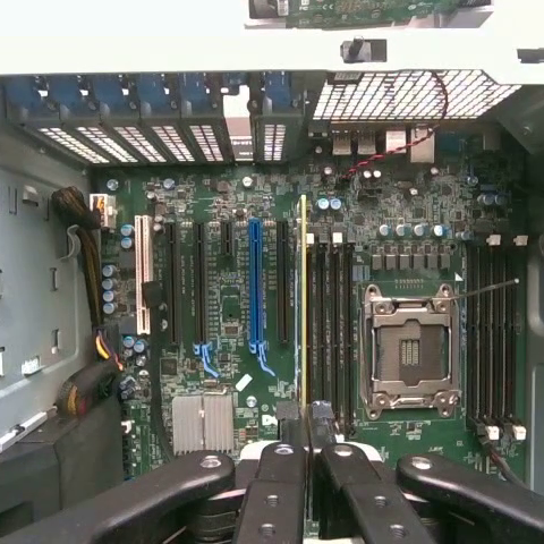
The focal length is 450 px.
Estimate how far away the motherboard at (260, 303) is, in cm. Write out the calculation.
True size ≈ 32.2 cm
Edges: (103, 305), (524, 302)
Apparent size = √((524 − 103)² + (305 − 302)²) = 421 px
Depth = focal length × true size ÷ apparent size = 450 × 32.2 ÷ 421 = 34.4 cm
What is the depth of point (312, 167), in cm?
33.8
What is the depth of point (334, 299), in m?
0.339
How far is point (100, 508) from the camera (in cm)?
8.0
